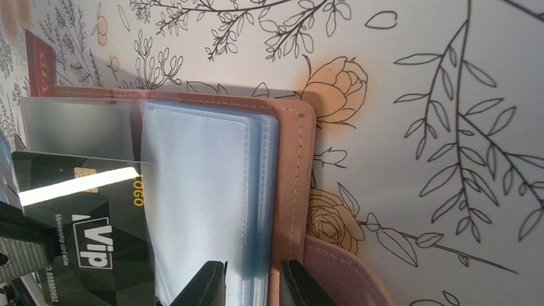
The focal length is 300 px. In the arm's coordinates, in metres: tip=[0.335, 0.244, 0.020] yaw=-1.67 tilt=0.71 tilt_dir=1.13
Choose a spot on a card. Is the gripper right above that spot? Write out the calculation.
Card: at (81, 198)
Where the gripper would land: (260, 273)
Error right in the picture ≈ -0.077 m
Error up in the picture ≈ 0.016 m
Picture right, in the arm's axes = (cos(yaw), sin(yaw)) = (cos(-1.67), sin(-1.67)) = (-0.099, -0.995)
Picture up, in the arm's axes = (-sin(yaw), cos(yaw)) = (0.995, -0.099)
Move = error right * picture right + error up * picture up = -0.077 * (-0.099, -0.995) + 0.016 * (0.995, -0.099) = (0.024, 0.075) m
New position = tip + move = (0.335, 0.244) + (0.024, 0.075) = (0.359, 0.319) m
Length of the move = sqrt(0.024^2 + 0.075^2) = 0.079 m
Lined up (within 0.02 m)? 0.079 >= 0.02, so no
